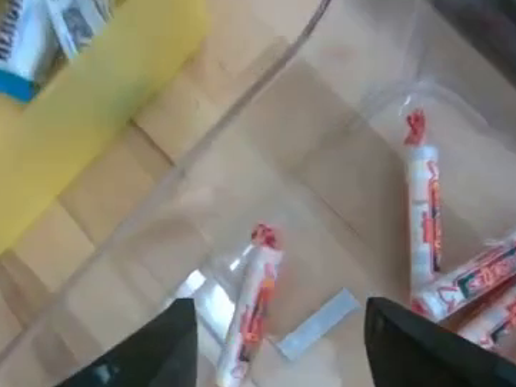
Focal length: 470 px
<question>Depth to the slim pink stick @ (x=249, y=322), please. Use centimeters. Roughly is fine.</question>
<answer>20</answer>
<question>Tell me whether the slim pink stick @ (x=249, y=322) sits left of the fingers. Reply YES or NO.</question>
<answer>YES</answer>
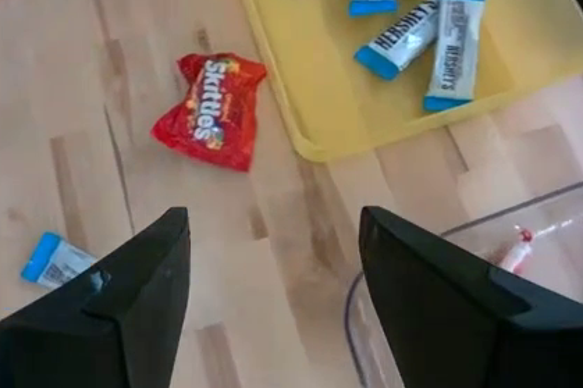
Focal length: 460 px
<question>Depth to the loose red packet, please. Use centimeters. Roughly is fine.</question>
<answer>31</answer>
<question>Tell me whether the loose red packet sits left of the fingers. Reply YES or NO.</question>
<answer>YES</answer>
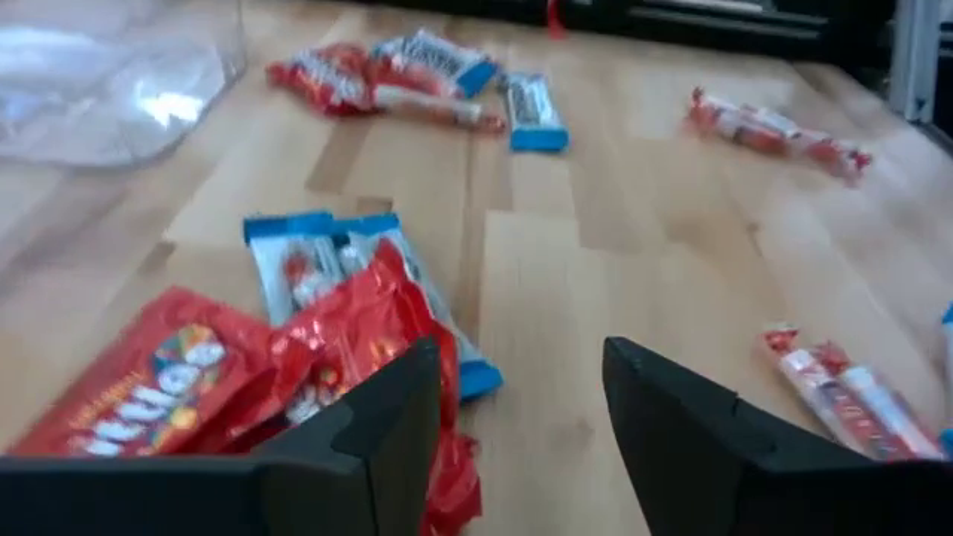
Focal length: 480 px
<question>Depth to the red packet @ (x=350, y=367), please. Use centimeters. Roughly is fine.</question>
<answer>13</answer>
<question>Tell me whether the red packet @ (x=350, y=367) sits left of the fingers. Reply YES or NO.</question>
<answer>YES</answer>
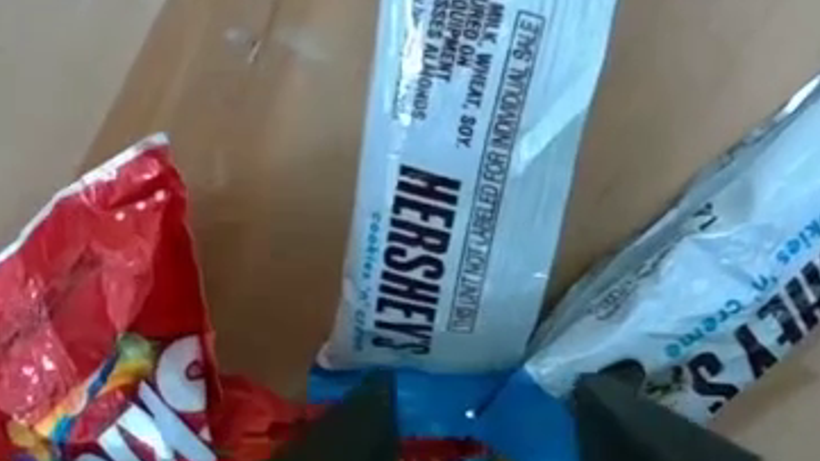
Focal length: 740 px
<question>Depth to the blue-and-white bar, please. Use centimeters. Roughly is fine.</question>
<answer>10</answer>
